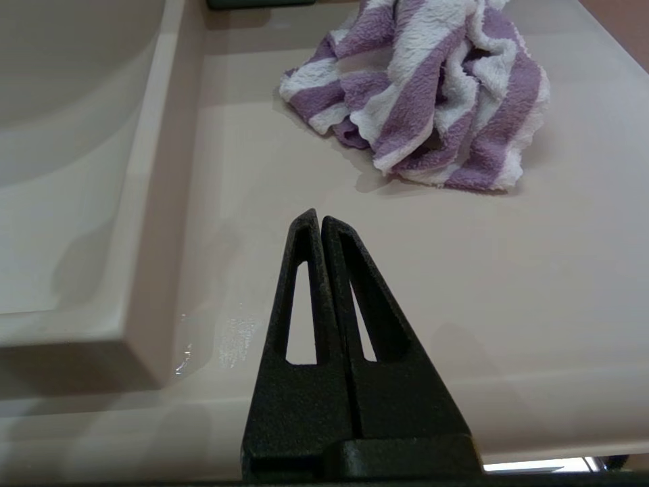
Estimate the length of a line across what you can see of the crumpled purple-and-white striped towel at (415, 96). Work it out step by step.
Real span ≈ 17.3 cm
Opposite edges: (280, 96), (549, 96)
Apparent span = 549 − 280 = 269 px
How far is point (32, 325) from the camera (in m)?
0.187
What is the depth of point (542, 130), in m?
0.298
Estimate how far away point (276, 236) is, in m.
0.264
